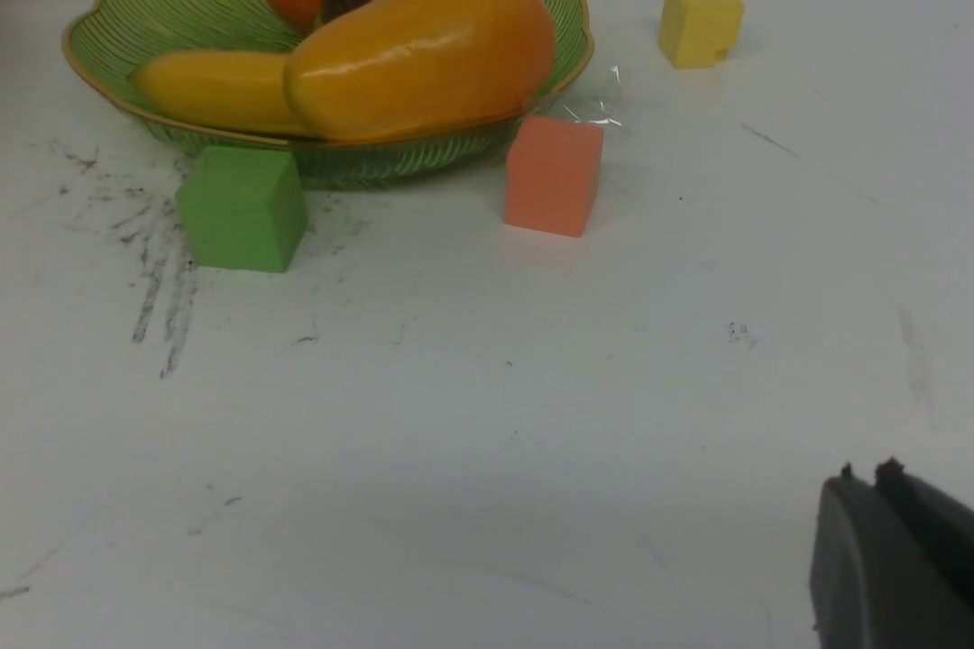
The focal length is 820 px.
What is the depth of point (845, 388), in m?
0.296
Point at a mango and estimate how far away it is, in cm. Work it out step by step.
Position in the image: (415, 68)
Opposite edges: (285, 78), (553, 56)
Size in the image = sqrt((553 - 285)**2 + (78 - 56)**2) = 269 px
True size ~ 11.4 cm
Distance from the camera = focal length * true size / size in the image = 820 * 11.4 / 269 = 34.8 cm
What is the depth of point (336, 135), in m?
0.323
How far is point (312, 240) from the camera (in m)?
0.340
